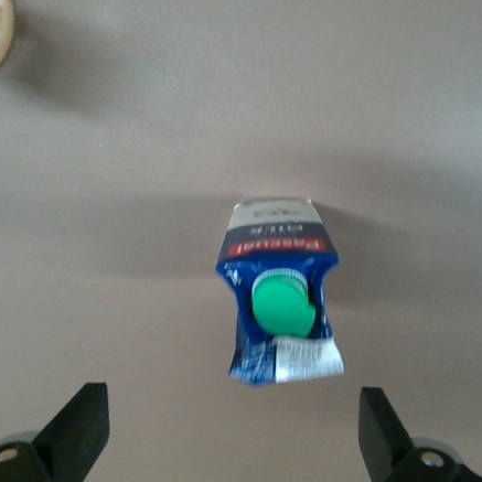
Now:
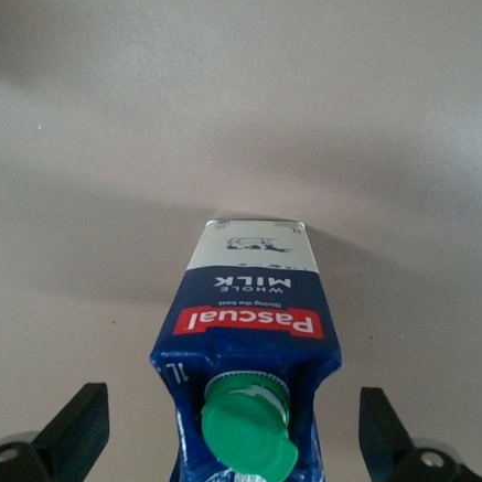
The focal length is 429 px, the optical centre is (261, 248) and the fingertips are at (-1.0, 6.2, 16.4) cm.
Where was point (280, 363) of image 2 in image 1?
[297, 263]
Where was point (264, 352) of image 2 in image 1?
[286, 257]
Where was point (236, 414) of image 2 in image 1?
[273, 292]
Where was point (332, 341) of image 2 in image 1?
[332, 252]
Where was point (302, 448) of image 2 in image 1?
[318, 313]
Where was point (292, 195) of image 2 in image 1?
[301, 179]
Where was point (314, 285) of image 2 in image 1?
[319, 228]
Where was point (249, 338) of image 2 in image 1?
[277, 253]
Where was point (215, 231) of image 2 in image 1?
[243, 208]
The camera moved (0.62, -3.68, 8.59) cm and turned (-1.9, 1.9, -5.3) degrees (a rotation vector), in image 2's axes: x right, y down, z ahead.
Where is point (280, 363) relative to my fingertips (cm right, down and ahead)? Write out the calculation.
Match in image 1: (297, 263)
Lens distortion: small
With the camera's turn undone = (297, 263) rotated by (1.9, -1.9, 5.3) degrees = (282, 251)
Disparity in y = 251 - 363 = -112 px
Pixels from centre = 251 - 248 = 3 px
Depth = (focal length * move down - pixels from centre * move ahead) / disparity = (429 * (-3.68) - 3 * 8.59) / (-112) = (-1578.72 - 25.77) / (-112) = -1604.49 / (-112) = 14.3 cm
Right of the camera = (x - centre x) * depth / focal length = (280 - 261) * 14.3 / 429 = 0.6 cm
Down from the camera = (y - centre y) * depth / focal length = (363 - 248) * 14.3 / 429 = 3.8 cm
Offset = (right, down, depth) - fingertips = (0.6, 3.8, 14.3) - (-1.0, 6.2, 16.4) = (1.6, -2.4, -2.1) cm
Between the fingers? no
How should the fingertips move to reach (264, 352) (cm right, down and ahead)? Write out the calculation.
Match in image 1: (286, 257)
Lens distortion: small
With the camera's turn undone = (286, 257) rotated by (1.9, -1.9, 5.3) degrees = (271, 244)
Disparity in y = 244 - 352 = -108 px
Pixels from centre = 244 - 248 = -4 px
Depth = (focal length * move down - pixels from centre * move ahead) / disparity = (429 * (-3.68) - (-4) * 8.59) / (-108) = (-1578.72 - (-34.36)) / (-108) = -1544.36 / (-108) = 14.3 cm
Right of the camera = (x - centre x) * depth / focal length = (264 - 261) * 14.3 / 429 = 0.1 cm
Down from the camera = (y - centre y) * depth / focal length = (352 - 248) * 14.3 / 429 = 3.5 cm
Offset = (right, down, depth) - fingertips = (0.1, 3.5, 14.3) - (-1.0, 6.2, 16.4) = (1.1, -2.7, -2.1) cm
Between the fingers? no
